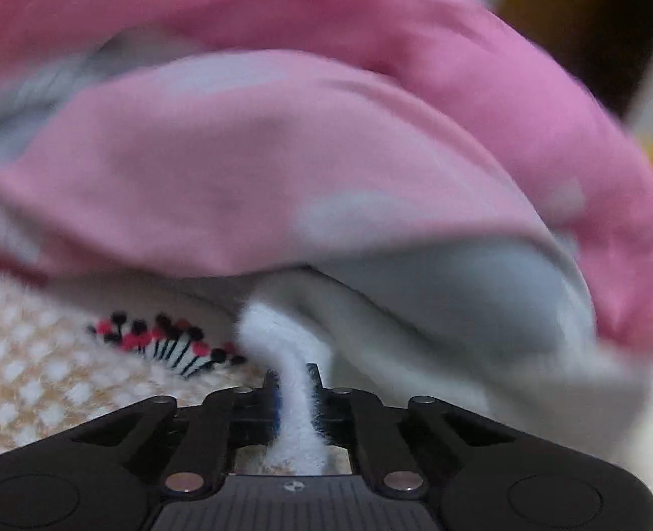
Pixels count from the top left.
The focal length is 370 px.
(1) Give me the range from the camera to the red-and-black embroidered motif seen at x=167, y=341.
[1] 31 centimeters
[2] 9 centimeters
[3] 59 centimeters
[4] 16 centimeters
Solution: [4] 16 centimeters
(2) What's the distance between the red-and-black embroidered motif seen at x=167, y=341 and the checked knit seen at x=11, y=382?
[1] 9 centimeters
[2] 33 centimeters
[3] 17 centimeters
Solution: [1] 9 centimeters
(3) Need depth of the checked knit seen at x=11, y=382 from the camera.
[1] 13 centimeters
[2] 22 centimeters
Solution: [1] 13 centimeters
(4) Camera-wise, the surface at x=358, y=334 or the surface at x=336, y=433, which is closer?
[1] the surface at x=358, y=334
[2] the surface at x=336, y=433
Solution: [2] the surface at x=336, y=433
